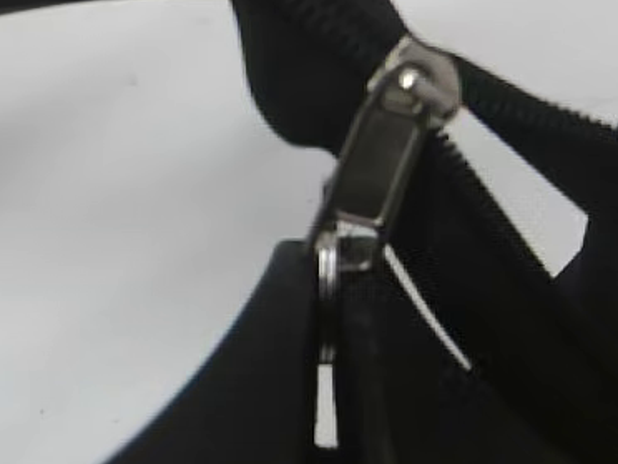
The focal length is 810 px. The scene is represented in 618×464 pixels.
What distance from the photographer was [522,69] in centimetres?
33.2

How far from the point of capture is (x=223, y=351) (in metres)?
0.090

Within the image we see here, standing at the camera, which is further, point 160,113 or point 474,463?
point 160,113

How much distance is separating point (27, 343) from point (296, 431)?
11.38 inches

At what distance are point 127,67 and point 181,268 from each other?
10.8cm

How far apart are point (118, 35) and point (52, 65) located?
0.035m

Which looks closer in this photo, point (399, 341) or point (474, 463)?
point (474, 463)

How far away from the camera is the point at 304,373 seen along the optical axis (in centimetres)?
8.8

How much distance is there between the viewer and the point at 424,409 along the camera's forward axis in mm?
79

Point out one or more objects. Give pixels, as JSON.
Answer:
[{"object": "zipper", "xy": [382, 160]}]

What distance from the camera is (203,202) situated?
345 millimetres

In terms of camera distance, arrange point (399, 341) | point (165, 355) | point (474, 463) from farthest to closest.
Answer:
point (165, 355), point (399, 341), point (474, 463)

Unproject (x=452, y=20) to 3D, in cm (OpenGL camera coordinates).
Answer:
(6.3, 9.2, -34.8)

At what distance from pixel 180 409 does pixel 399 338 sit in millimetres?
25

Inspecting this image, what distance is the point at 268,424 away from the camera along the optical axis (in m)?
0.077

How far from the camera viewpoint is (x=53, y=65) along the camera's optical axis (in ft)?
1.284

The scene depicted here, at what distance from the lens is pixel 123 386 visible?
0.325 metres

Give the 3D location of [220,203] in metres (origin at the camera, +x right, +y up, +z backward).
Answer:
(-0.037, 0.012, -0.343)
